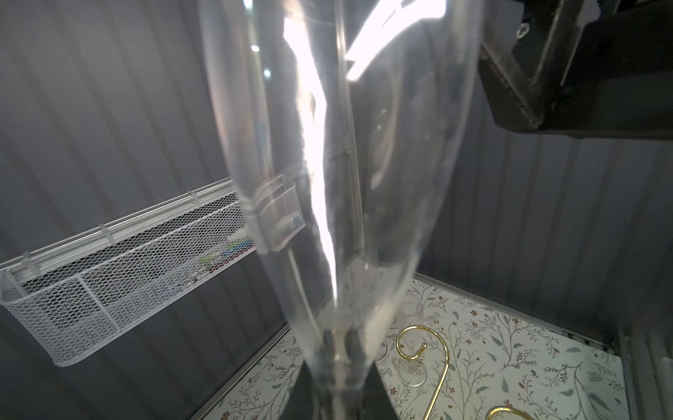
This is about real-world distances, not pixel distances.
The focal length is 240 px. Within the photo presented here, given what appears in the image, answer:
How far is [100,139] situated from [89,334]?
274mm

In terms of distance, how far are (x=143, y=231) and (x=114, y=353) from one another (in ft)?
0.759

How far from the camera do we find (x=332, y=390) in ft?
0.209

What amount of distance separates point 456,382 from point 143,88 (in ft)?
2.733

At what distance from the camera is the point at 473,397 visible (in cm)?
50.1

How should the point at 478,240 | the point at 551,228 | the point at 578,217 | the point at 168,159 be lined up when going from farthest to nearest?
the point at 478,240 > the point at 551,228 > the point at 578,217 > the point at 168,159

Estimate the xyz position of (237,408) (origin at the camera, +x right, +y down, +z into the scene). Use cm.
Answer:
(-23.6, 44.1, 56.0)

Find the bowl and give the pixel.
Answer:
(338, 182)

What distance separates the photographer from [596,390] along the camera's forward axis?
1.566ft

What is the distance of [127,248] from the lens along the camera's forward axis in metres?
0.410

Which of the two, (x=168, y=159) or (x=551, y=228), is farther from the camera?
(x=551, y=228)

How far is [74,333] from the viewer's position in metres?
0.309

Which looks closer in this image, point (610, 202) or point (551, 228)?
point (610, 202)

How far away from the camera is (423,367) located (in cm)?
57.0

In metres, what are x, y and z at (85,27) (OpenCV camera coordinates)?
(-0.370, -0.251, 0.346)

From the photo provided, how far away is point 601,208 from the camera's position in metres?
0.491

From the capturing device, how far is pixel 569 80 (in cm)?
11.7

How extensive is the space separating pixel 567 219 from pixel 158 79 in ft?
2.892
